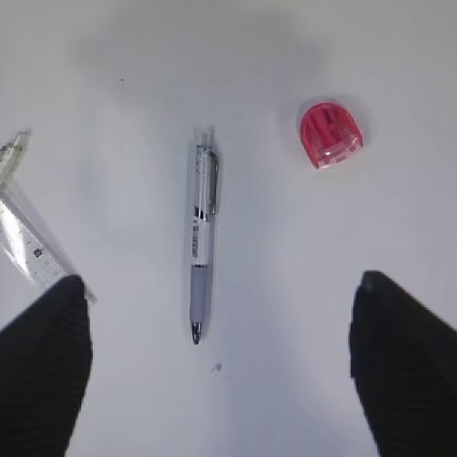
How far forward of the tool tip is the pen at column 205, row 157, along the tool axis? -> 24.2 centimetres
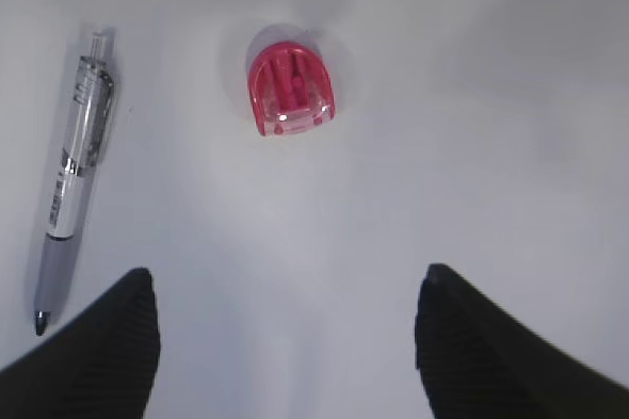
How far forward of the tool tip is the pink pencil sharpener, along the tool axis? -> 12.4 centimetres
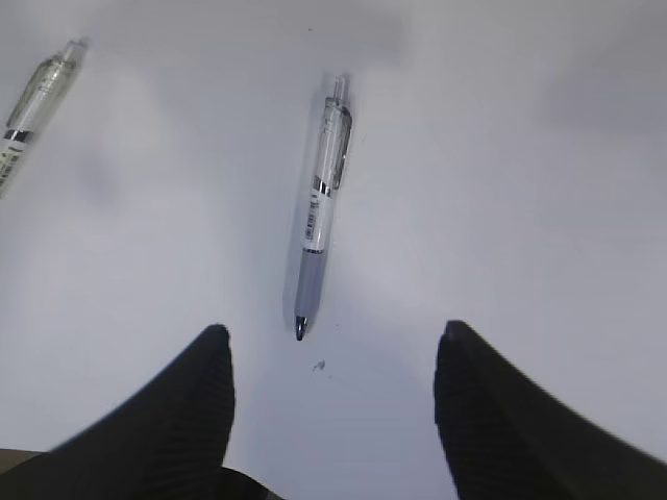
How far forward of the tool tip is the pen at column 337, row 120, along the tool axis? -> 17.2 centimetres
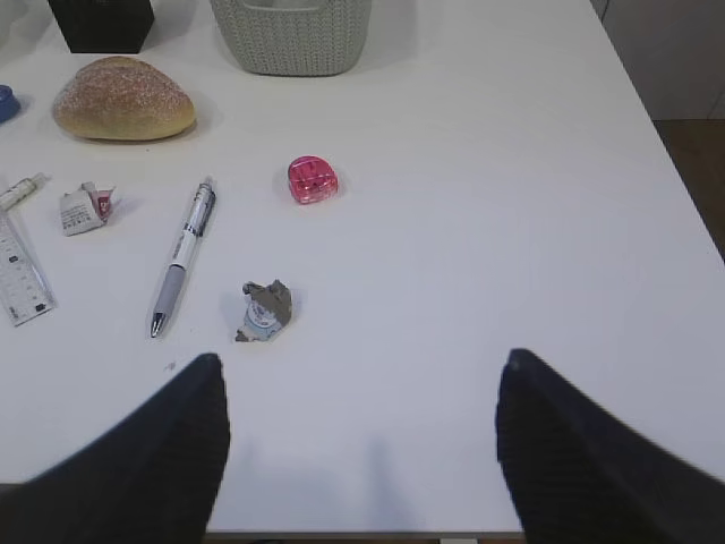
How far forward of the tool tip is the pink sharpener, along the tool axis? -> 33.3 centimetres
